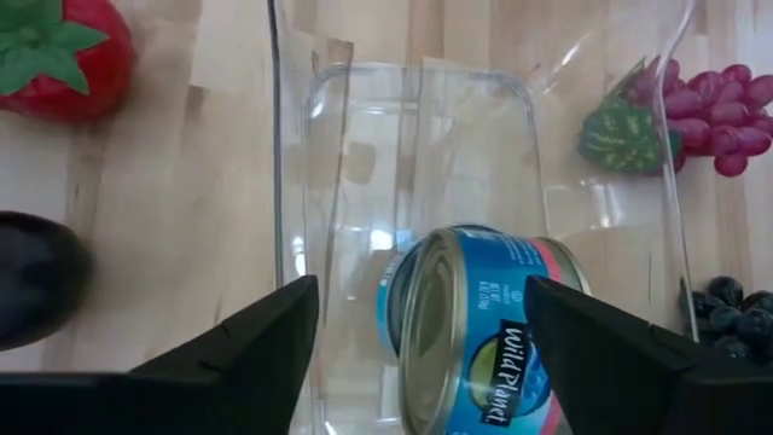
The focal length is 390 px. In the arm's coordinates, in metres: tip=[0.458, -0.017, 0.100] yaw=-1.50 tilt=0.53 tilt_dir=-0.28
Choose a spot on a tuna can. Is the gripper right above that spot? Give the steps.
Tuna can: at (476, 332)
Spot straight below the gripper: (368, 284)
Error right in the image ≈ 0.015 m
Error up in the image ≈ -0.013 m
Image right, in the arm's axes = (cos(yaw), sin(yaw)) = (cos(-1.50), sin(-1.50)) = (0.071, -0.997)
Image up, in the arm's axes = (-sin(yaw), cos(yaw)) = (0.997, 0.071)
Move = error right × image right + error up × image up = 0.015 × (0.071, -0.997) + (-0.013) × (0.997, 0.071) = (-0.012, -0.016) m
Goal = tip + move = (0.458, -0.017) + (-0.012, -0.016) = (0.446, -0.033) m
Length of the move = √((-0.012)² + (-0.016)²) = 0.02000 m
Lined up (within 0.02 m)? 0.02000 ≥ 0.02, so no
